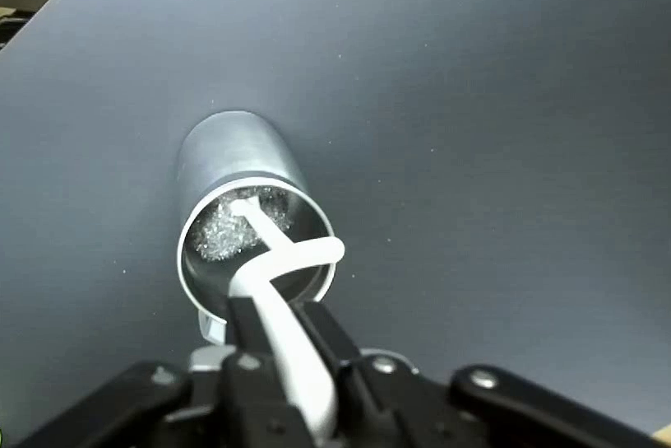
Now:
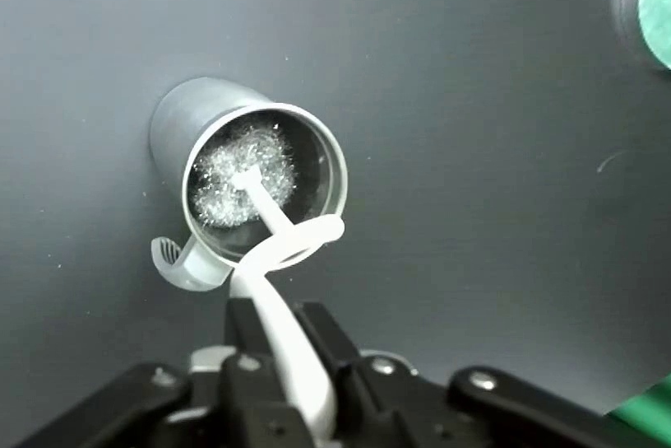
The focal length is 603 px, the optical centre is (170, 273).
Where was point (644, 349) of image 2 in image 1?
out of view
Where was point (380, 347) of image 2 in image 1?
[448, 338]
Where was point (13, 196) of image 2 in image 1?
[76, 208]
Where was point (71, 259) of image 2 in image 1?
[133, 264]
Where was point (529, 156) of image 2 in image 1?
[608, 135]
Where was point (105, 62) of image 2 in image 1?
[155, 75]
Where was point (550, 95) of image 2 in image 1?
[631, 69]
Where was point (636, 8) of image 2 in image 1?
out of view
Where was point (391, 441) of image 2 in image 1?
on the gripper
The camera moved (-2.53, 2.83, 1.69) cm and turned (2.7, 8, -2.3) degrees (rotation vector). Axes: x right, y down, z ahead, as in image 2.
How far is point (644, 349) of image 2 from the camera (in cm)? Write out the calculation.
In image 1: out of view, so can't triangulate
Estimated depth ≈ 63.1 cm
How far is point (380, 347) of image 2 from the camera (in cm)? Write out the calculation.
In image 1: (448, 338)
Lens distortion: small
With the camera's turn undone = (448, 338) rotated by (-2.7, -8, 2.3) degrees = (350, 372)
Shift in x = 350 − 380 = -30 px
Pixels from centre = 350 − 170 = 180 px
Depth = (focal length × move right − pixels from centre × move ahead) / shift = (603 × (-2.53) − 180 × 1.69) / (-30) = (-1525.59 − 304.2) / (-30) = -1829.79 / (-30) = 61.0 cm
